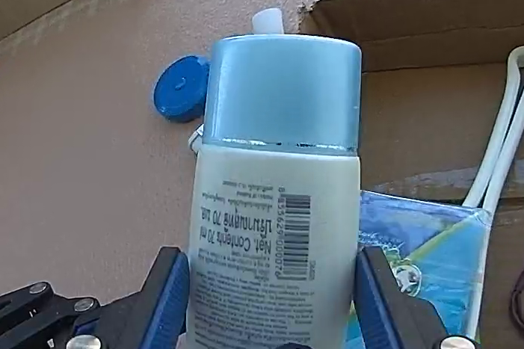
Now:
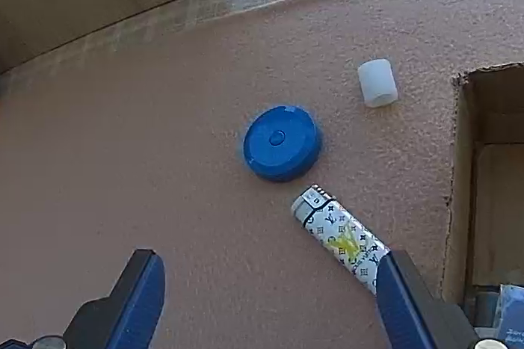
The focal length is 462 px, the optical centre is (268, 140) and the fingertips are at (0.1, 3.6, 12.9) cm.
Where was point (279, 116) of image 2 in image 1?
[183, 66]
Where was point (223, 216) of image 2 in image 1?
[138, 157]
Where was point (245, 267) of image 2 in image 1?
[154, 199]
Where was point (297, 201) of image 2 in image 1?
[192, 135]
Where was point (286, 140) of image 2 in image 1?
[187, 85]
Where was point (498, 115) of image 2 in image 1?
[370, 43]
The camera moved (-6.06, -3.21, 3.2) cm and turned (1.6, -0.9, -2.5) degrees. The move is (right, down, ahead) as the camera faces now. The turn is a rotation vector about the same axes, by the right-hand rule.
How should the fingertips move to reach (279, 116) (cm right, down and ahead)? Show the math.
Match in image 1: (183, 66)
Lens distortion: small
With the camera's turn undone = (183, 66) rotated by (-1.6, 0.9, 2.5) degrees = (194, 76)
Parallax in x = 194 - 279 = -85 px
Pixels from centre = 194 - 268 = -74 px
Depth = (focal length · move right - pixels from centre · move ahead) / parallax = (462 · (-6.06) - (-74) · 3.2) / (-85) = (-2799.72 - (-236.8)) / (-85) = -2562.92 / (-85) = 30.2 cm
Right of the camera = (x - centre x) · depth / focal length = (279 - 268) · 30.2 / 462 = 0.7 cm
Down from the camera = (y - centre y) · depth / focal length = (116 - 140) · 30.2 / 462 = -1.6 cm
From the fingertips = (right, down, depth) - fingertips = (0.7, -1.6, 30.2) - (0.1, 3.6, 12.9) = (0.6, -5.2, 17.3) cm
Would the fingertips close on that exact spot? no
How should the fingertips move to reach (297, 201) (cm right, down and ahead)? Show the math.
Match in image 1: (192, 135)
Lens distortion: small
With the camera's turn undone = (192, 135) rotated by (-1.6, 0.9, 2.5) degrees = (199, 145)
Parallax in x = 199 - 297 = -98 px
Pixels from centre = 199 - 268 = -69 px
Depth = (focal length · move right - pixels from centre · move ahead) / parallax = (462 · (-6.06) - (-69) · 3.2) / (-98) = (-2799.72 - (-220.8)) / (-98) = -2578.92 / (-98) = 26.3 cm
Right of the camera = (x - centre x) · depth / focal length = (297 - 268) · 26.3 / 462 = 1.7 cm
Down from the camera = (y - centre y) · depth / focal length = (201 - 140) · 26.3 / 462 = 3.5 cm
From the fingertips = (right, down, depth) - fingertips = (1.7, 3.5, 26.3) - (0.1, 3.6, 12.9) = (1.6, -0.1, 13.4) cm
Would the fingertips close on that exact spot? no
